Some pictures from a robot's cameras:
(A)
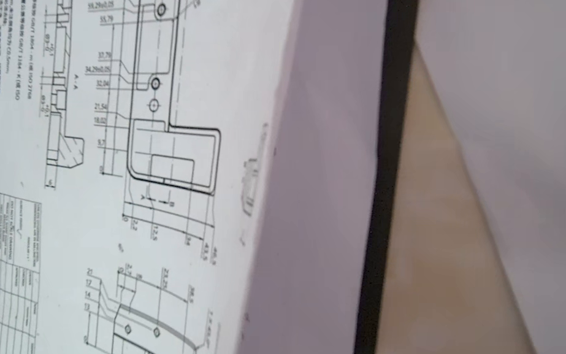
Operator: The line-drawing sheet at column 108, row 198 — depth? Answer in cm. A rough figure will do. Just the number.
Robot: 15
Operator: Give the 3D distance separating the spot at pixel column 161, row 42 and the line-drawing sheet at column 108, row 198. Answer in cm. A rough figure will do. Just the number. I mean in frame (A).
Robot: 6
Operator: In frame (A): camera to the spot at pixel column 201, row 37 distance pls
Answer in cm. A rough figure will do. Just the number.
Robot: 14
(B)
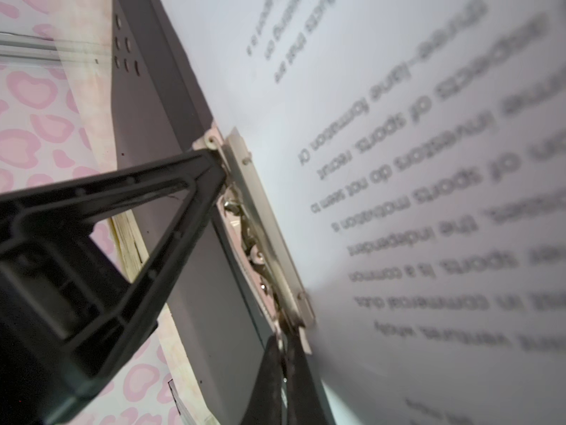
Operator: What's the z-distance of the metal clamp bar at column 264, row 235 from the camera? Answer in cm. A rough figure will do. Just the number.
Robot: 9
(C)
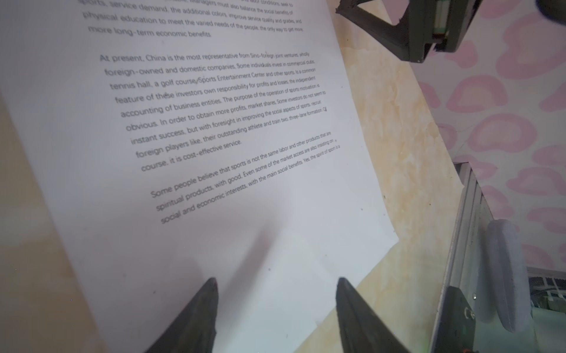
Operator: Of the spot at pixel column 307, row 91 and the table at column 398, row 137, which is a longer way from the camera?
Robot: table at column 398, row 137
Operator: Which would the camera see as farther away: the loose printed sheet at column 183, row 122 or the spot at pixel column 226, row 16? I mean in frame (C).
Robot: spot at pixel column 226, row 16
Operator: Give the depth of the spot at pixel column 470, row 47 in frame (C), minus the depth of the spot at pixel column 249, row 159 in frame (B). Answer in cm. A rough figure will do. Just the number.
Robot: 18
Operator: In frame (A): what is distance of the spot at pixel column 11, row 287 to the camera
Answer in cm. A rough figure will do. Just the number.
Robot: 17
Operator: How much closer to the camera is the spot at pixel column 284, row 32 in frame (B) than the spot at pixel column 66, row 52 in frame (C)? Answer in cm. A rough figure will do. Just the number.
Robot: 3
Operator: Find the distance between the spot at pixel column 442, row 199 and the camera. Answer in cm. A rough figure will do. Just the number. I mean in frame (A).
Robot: 12
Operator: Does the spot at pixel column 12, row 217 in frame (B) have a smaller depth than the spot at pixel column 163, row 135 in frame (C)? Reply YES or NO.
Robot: YES
